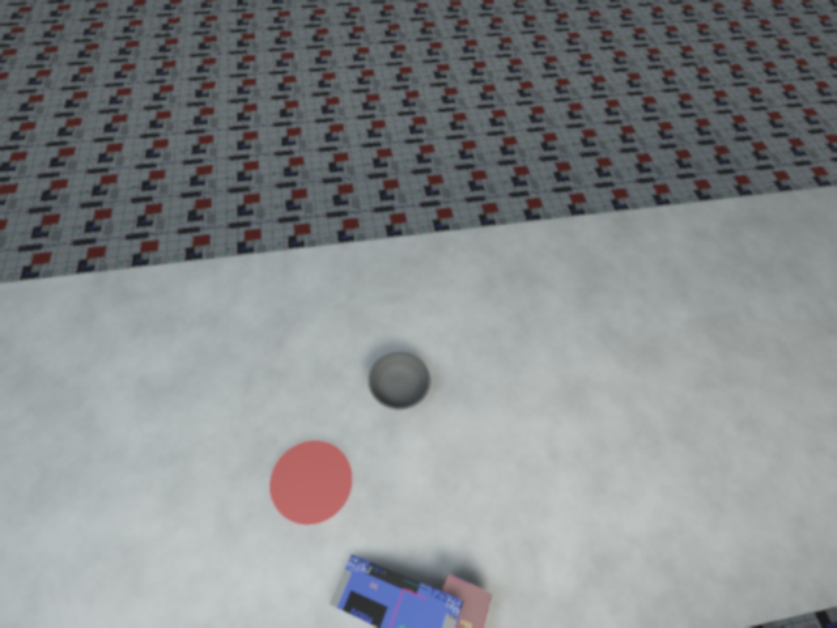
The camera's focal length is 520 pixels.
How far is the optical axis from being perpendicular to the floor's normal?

59 deg

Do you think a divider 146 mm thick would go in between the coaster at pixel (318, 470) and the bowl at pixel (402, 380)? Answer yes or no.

no

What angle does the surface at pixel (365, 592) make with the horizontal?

20 deg

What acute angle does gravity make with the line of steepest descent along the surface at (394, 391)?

89 deg

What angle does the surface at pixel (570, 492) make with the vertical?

90 deg

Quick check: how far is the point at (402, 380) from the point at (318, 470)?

154 mm

